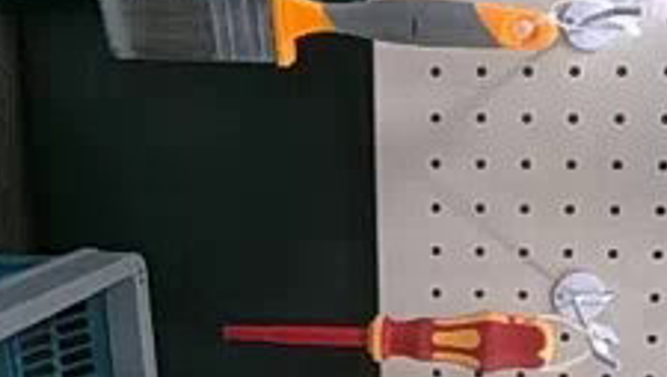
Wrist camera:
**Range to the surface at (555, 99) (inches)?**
It's about 15.3 in away.

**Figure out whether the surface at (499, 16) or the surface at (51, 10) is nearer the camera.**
the surface at (499, 16)

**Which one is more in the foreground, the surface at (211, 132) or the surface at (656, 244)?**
It looks like the surface at (656, 244) is nearer.

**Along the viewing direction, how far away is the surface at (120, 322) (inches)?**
Depth: 14.3 in.

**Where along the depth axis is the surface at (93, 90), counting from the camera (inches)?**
19.4 in.

